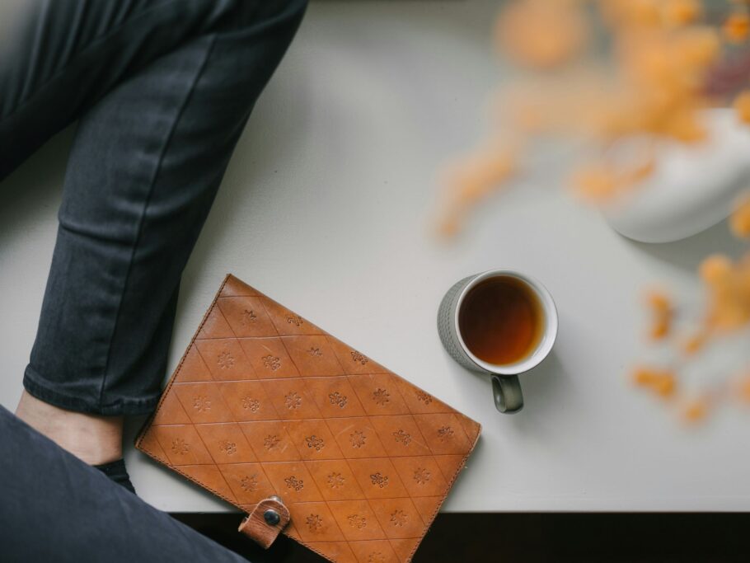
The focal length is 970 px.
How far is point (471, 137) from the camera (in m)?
0.798
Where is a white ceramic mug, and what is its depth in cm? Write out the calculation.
Pixel: (495, 371)
Edges: (466, 278), (522, 405)
Span in the image = √((522 - 466)² + (405 - 278)²) = 139 px
True span ≈ 10.6 cm
Depth = focal length · true span / span in the image = 970 · 10.6 / 139 = 74.0 cm
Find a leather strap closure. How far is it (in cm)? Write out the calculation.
Pixel: (266, 522)
Edges: (250, 537), (283, 502)
Span in the image = √((283 - 250)² + (537 - 502)²) = 48 px
True span ≈ 3.8 cm
Depth = focal length · true span / span in the image = 970 · 3.8 / 48 = 76.8 cm
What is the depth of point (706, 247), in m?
0.812
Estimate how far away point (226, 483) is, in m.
0.766
